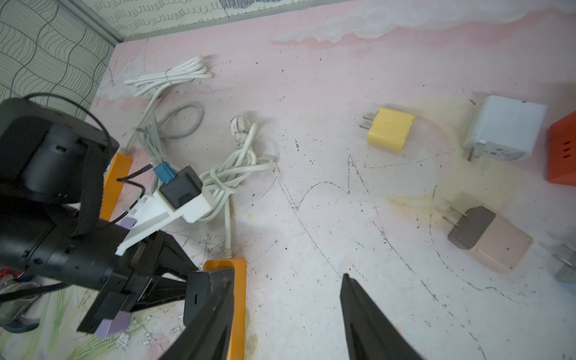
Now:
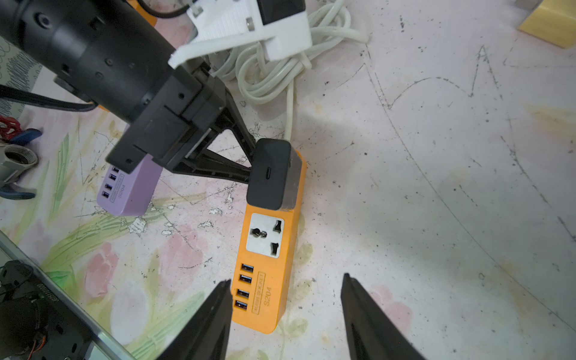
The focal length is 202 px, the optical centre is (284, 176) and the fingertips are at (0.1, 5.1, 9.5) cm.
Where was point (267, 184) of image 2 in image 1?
[195, 308]
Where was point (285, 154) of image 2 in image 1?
[206, 282]
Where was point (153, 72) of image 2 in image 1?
[107, 260]
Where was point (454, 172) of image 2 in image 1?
[347, 254]
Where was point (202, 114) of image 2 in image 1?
[136, 284]
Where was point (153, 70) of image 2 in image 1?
[106, 259]
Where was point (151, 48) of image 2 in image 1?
[105, 246]
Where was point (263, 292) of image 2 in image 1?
out of view
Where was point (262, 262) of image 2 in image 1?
out of view
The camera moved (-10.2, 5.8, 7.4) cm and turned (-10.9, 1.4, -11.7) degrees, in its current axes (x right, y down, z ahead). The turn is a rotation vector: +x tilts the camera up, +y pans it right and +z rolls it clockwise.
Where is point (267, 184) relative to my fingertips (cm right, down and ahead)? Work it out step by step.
Same point in image 1: (195, 308)
Lens distortion: small
Corrected for the turn = (195, 308) rotated by (10.9, -1.4, 11.7) degrees = (178, 241)
Parallax in x = 178 - 267 = -89 px
Pixels from centre = 178 - 284 = -106 px
Depth = (focal length · move right - pixels from centre · move ahead) / parallax = (202 · (-10.2) - (-106) · 7.4) / (-89) = (-2060.4 - (-784.4)) / (-89) = -1276 / (-89) = 14.3 cm
Right of the camera = (x - centre x) · depth / focal length = (267 - 284) · 14.3 / 202 = -1.2 cm
Down from the camera = (y - centre y) · depth / focal length = (184 - 176) · 14.3 / 202 = 0.6 cm
Offset = (right, down, depth) - fingertips = (-1.2, 0.6, 14.3) - (0.1, 5.1, 9.5) = (-1.3, -4.5, 4.8) cm
If I closed now, would that point be between the fingertips? no
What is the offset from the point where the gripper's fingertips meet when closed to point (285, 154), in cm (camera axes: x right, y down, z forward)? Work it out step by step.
Same point in image 1: (206, 282)
Lens distortion: small
Corrected for the turn = (206, 282) rotated by (10.9, -1.4, 11.7) degrees = (191, 221)
Parallax in x = 191 - 285 = -94 px
Pixels from centre = 191 - 284 = -93 px
Depth = (focal length · move right - pixels from centre · move ahead) / parallax = (202 · (-10.2) - (-93) · 7.4) / (-94) = (-2060.4 - (-688.2)) / (-94) = -1372.2 / (-94) = 14.6 cm
Right of the camera = (x - centre x) · depth / focal length = (285 - 284) · 14.6 / 202 = 0.1 cm
Down from the camera = (y - centre y) · depth / focal length = (154 - 176) · 14.6 / 202 = -1.6 cm
Offset = (right, down, depth) - fingertips = (0.1, -1.6, 14.6) - (0.1, 5.1, 9.5) = (0.0, -6.7, 5.1) cm
If I closed now, would that point be between the fingertips? no
